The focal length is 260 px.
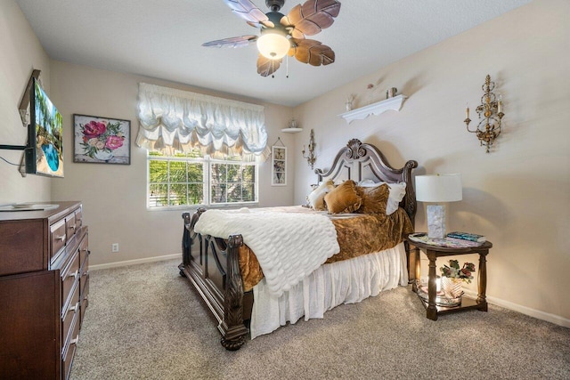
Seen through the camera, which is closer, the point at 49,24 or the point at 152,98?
the point at 49,24

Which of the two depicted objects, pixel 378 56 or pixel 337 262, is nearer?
pixel 337 262

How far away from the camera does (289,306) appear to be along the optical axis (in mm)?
2072

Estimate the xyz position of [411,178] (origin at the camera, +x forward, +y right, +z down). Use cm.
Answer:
(299, 146, -13)

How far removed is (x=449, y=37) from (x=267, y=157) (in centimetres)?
305

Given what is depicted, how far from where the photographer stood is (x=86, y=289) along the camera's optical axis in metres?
2.26

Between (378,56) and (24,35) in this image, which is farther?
(378,56)

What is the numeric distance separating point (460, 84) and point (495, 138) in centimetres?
67

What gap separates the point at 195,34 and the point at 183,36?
14 centimetres

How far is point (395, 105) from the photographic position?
323 centimetres

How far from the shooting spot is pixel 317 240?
7.17 ft

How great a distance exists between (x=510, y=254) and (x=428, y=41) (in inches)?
90.1

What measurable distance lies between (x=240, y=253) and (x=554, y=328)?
2.50 meters

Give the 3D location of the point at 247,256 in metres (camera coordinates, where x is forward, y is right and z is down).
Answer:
(1.85, -0.27, 0.48)

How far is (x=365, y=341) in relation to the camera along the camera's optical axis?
1.86 metres

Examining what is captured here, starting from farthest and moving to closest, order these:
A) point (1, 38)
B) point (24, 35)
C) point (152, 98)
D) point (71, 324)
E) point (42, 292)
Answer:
point (152, 98) → point (24, 35) → point (1, 38) → point (71, 324) → point (42, 292)

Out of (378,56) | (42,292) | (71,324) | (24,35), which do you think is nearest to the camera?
(42,292)

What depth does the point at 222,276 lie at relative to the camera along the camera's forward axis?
199 centimetres

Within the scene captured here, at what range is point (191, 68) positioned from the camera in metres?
3.41

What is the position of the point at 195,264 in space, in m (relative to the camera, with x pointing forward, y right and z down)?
(2.79, -0.96, 0.81)

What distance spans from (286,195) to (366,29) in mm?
3091

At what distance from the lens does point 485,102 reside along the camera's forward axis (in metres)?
2.44

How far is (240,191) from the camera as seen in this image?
4.59m
